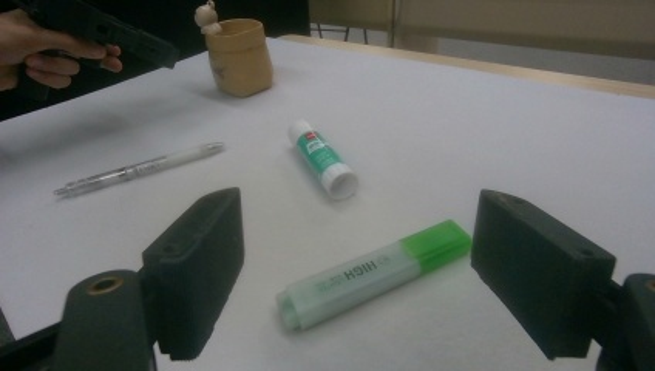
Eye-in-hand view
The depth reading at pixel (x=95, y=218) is 26.9 cm.
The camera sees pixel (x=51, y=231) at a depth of 26.1 cm.
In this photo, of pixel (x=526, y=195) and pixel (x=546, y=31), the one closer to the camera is pixel (x=526, y=195).
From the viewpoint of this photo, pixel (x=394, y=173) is 28.2 cm away.
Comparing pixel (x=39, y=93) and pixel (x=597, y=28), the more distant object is pixel (x=597, y=28).
